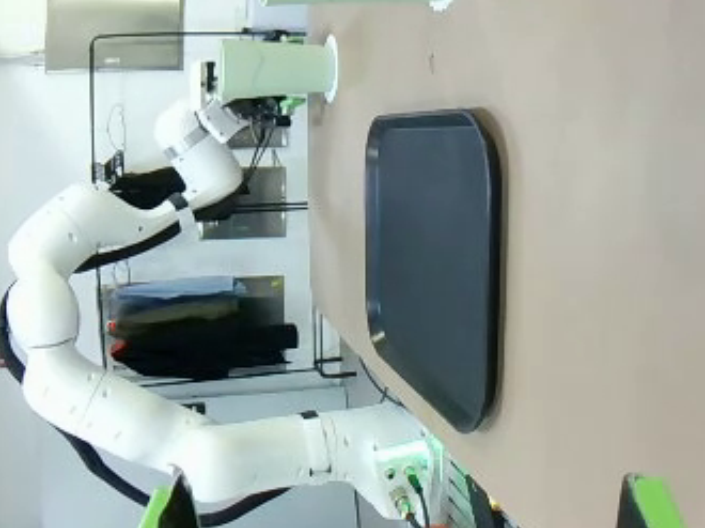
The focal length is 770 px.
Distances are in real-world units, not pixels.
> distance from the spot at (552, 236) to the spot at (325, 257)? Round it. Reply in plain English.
It comes to 0.69 meters.
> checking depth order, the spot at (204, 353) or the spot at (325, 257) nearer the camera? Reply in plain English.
The nearer one is the spot at (325, 257).
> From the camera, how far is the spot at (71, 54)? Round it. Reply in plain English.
I'd estimate 4.14 meters.
